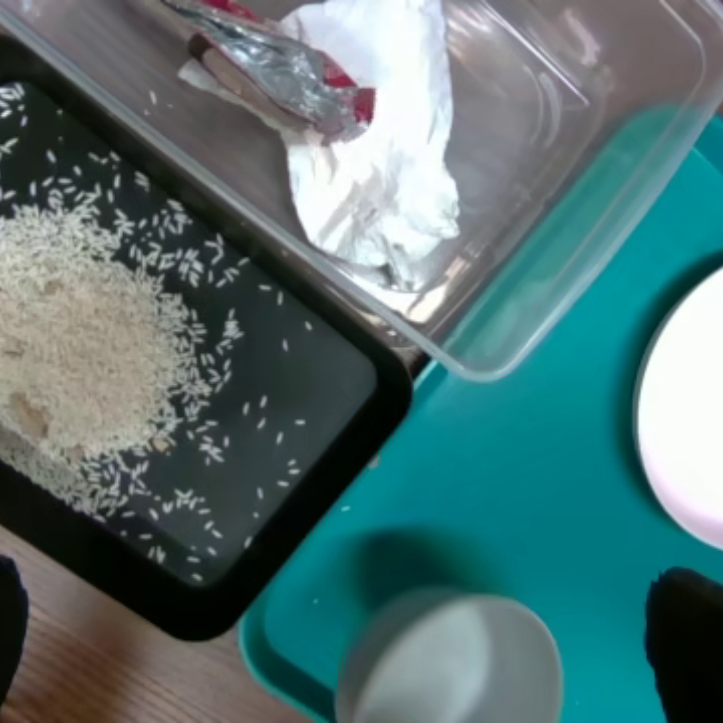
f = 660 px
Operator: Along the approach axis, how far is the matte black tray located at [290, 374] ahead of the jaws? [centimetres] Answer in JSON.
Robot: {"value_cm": 25}
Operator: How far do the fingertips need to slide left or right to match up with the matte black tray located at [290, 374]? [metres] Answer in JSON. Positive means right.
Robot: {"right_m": -0.03}
